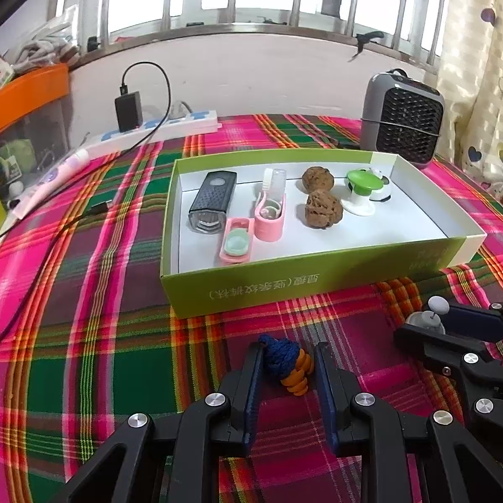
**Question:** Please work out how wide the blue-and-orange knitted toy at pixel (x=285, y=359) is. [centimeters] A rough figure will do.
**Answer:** Roughly 2 cm.

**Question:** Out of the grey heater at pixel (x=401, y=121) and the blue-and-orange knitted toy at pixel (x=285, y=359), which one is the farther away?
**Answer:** The grey heater lies farther out.

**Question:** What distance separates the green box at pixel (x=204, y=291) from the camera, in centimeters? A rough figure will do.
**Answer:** 12 cm.

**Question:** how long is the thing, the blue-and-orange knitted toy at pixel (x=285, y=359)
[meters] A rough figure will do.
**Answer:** Roughly 0.03 m at its longest.

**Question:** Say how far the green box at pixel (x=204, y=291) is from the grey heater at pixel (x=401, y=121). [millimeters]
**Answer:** That's roughly 309 mm.

